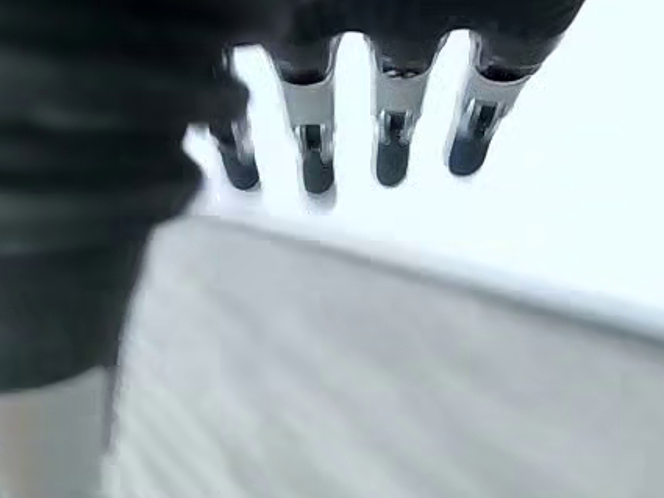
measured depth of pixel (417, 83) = 12.7 cm
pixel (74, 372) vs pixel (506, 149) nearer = Pixel (74, 372)
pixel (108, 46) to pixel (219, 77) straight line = 1.2 cm
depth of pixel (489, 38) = 8.4 cm
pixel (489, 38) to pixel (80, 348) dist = 8.0 cm
